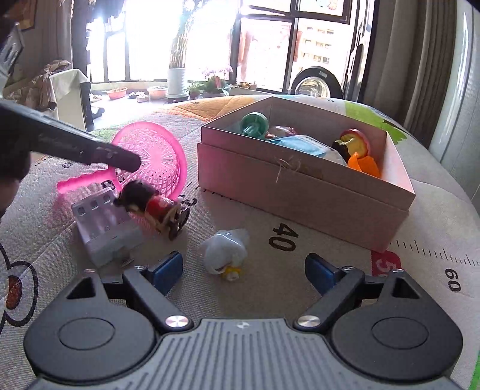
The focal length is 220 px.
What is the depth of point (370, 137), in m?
0.289
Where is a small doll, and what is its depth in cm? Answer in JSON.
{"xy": [151, 206], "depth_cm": 16.2}
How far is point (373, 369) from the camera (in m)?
0.034
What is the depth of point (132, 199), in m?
0.165
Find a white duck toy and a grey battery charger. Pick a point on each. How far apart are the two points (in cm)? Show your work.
White duck toy: pixel (225, 250), depth ≈ 14.6 cm
Grey battery charger: pixel (103, 222), depth ≈ 15.7 cm
Offset in the image plane ≈ 10.4 cm
Depth offset = 15.7 - 14.6 = 1.1 cm
Straight-line distance = sqrt(offset in the image plane^2 + depth offset^2) = sqrt(10.4^2 + 1.1^2) = 10.5 cm
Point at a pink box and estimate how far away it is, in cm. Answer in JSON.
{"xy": [303, 192], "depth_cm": 18.2}
